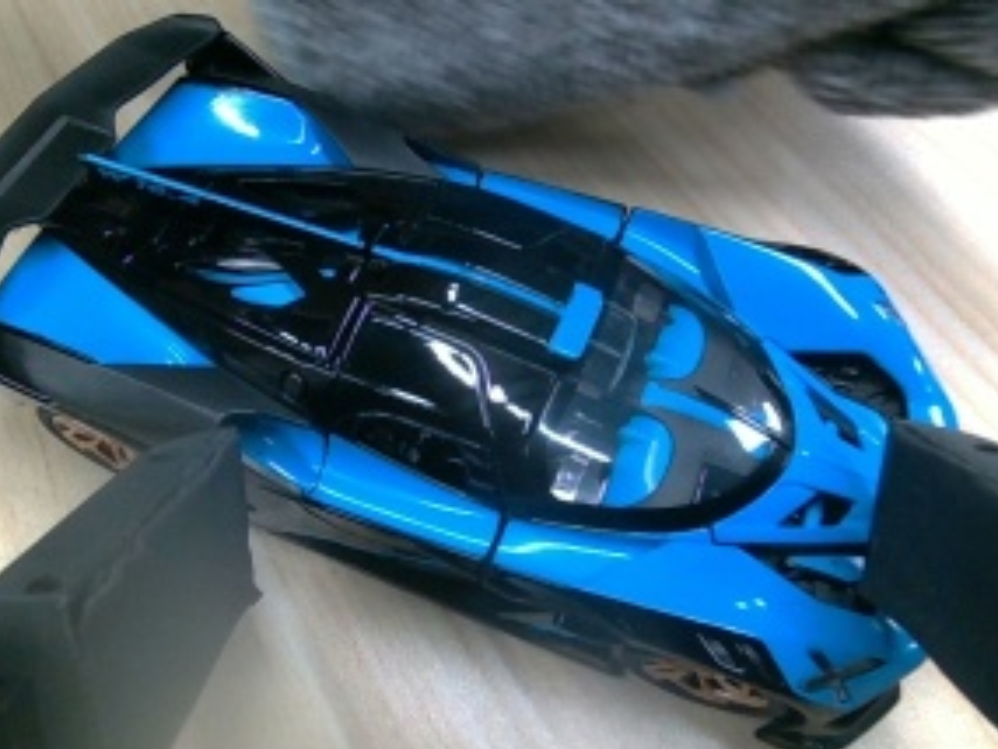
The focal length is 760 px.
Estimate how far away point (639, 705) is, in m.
0.107
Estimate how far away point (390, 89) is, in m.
0.125
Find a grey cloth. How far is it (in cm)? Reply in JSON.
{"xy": [446, 64], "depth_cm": 12.1}
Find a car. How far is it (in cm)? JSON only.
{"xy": [558, 393], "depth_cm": 9.6}
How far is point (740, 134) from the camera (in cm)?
16.2
